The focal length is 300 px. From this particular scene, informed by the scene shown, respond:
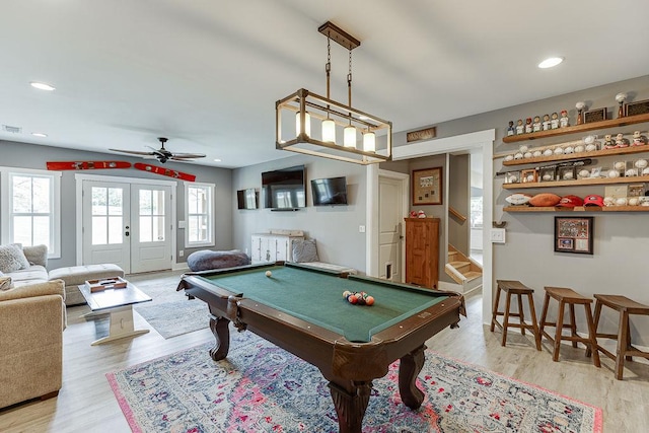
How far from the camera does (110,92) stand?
3.09 meters

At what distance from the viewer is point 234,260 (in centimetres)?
632

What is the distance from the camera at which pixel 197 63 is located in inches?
98.3

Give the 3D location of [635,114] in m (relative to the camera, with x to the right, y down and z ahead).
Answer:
(2.75, -0.91, 2.64)

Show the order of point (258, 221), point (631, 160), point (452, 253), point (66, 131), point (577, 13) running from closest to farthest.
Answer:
point (577, 13)
point (631, 160)
point (66, 131)
point (452, 253)
point (258, 221)

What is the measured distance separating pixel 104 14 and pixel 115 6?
0.46ft

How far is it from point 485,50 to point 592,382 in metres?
2.72

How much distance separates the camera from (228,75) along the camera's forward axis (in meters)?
2.70

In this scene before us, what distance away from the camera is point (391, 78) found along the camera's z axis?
273 centimetres

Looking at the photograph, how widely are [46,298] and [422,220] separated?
4815mm

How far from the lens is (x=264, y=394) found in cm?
223

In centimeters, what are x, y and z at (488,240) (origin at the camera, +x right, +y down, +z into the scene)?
(194, 29, 353)

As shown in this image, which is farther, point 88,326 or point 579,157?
point 88,326

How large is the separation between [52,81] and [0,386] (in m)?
2.59

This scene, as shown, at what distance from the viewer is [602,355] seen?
9.21 feet

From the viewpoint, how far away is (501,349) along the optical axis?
2969 millimetres

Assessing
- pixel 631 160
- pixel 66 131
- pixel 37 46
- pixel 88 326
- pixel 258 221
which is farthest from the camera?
pixel 258 221

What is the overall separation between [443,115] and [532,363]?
2794mm

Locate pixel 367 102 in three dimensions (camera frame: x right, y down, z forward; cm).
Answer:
(48, -126, 332)

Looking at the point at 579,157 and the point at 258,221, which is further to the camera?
the point at 258,221

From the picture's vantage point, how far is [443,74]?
266cm

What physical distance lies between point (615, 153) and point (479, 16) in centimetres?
200

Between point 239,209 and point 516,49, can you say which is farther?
point 239,209
